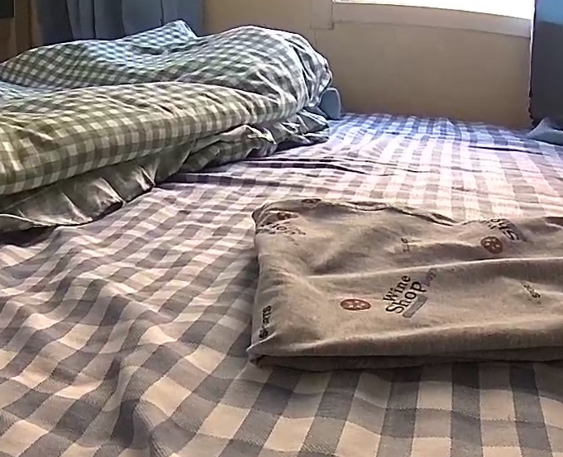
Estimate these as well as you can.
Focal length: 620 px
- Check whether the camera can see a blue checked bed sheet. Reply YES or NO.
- YES
